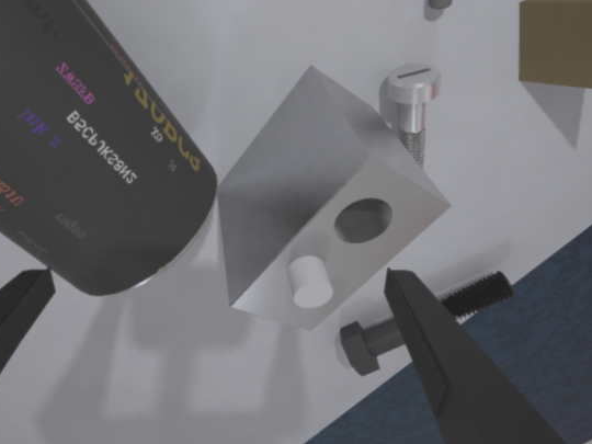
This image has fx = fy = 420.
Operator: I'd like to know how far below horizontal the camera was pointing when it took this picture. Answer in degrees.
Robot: 46
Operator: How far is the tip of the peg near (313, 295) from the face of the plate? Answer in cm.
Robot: 1.2
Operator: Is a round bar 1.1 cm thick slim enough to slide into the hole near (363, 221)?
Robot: Yep
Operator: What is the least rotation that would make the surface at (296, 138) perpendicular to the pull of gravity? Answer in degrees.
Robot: 90
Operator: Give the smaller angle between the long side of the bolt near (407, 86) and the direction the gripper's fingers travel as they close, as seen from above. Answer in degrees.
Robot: 78
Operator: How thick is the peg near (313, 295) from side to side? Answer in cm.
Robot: 1.4
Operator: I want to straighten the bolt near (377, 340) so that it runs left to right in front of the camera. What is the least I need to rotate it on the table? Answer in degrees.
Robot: 26
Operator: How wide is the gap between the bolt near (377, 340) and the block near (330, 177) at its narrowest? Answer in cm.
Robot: 11.9
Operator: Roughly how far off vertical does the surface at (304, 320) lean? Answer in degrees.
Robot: 90
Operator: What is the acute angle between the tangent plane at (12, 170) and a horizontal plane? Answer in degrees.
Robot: 6
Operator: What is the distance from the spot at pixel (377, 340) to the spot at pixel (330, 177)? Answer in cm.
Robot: 20.2
